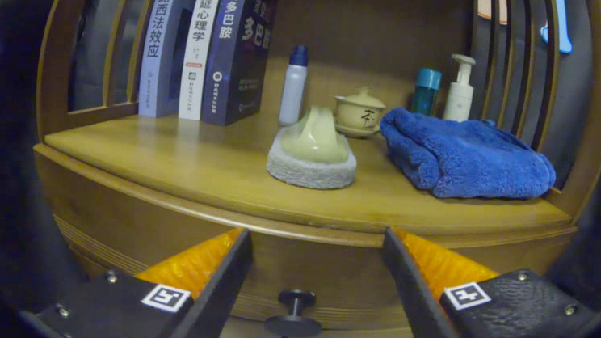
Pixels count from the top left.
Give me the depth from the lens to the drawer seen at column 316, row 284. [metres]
Maybe 0.166 m.
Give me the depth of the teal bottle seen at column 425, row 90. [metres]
Maybe 0.373 m.
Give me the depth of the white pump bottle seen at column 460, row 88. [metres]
Maybe 0.362 m.
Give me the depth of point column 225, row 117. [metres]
Maybe 0.342 m.
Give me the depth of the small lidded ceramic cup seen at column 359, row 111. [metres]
Maybe 0.365 m.
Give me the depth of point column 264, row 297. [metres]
Maybe 0.175 m.
